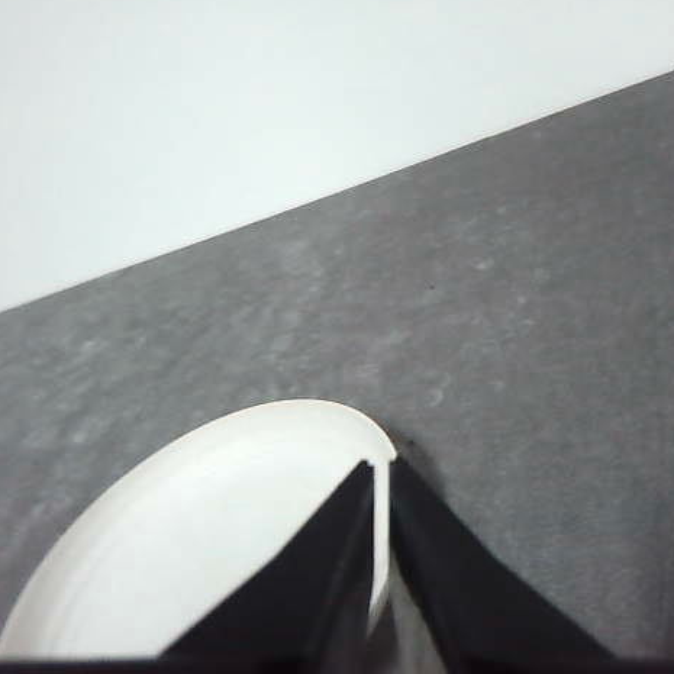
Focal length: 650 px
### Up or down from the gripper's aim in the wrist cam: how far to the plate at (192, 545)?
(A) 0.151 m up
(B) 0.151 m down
(B)

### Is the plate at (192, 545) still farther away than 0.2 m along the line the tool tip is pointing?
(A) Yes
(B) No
(B)

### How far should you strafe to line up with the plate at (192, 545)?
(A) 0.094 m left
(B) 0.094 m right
(A)

